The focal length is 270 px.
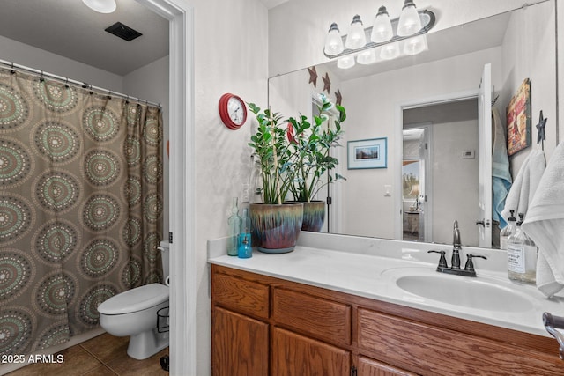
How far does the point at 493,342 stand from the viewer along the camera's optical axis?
2.58 feet

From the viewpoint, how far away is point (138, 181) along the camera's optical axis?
2.50 metres

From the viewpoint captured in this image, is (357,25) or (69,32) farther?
(69,32)

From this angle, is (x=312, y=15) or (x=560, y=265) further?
(x=312, y=15)

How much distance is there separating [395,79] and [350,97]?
0.26m

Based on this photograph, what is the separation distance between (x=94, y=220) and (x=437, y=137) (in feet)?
8.28

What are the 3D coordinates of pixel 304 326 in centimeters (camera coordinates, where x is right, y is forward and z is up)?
(9, 113, -57)

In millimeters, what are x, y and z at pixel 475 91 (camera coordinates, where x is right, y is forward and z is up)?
(932, 1320, 467)

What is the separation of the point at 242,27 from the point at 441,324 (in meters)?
1.83

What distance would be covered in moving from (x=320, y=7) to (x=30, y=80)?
6.60ft

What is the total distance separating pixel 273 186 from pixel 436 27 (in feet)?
3.95

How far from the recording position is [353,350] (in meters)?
1.02

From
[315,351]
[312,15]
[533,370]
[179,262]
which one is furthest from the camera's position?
[312,15]

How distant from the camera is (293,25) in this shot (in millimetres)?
1832

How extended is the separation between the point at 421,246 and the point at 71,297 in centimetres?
248

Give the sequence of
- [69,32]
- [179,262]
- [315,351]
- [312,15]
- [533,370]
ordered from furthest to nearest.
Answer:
1. [69,32]
2. [312,15]
3. [179,262]
4. [315,351]
5. [533,370]

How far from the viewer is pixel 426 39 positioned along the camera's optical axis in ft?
4.65

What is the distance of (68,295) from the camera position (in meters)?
2.08

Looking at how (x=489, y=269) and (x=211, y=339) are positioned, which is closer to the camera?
(x=489, y=269)

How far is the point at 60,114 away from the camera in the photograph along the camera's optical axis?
2035 millimetres

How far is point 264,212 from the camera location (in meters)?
1.55

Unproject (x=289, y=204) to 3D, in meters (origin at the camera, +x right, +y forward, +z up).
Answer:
(0.04, 1.61, -0.10)

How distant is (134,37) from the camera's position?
228 centimetres
